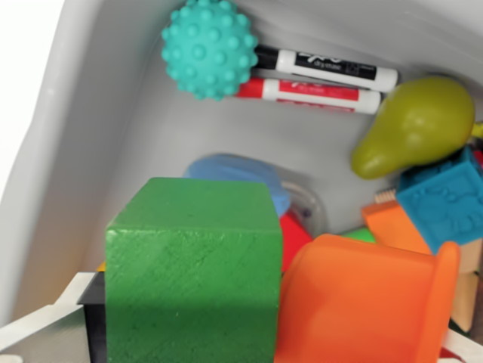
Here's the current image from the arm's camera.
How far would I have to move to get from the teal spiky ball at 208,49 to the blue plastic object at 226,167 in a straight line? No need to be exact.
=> 89 mm
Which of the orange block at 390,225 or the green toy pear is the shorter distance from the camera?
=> the green toy pear
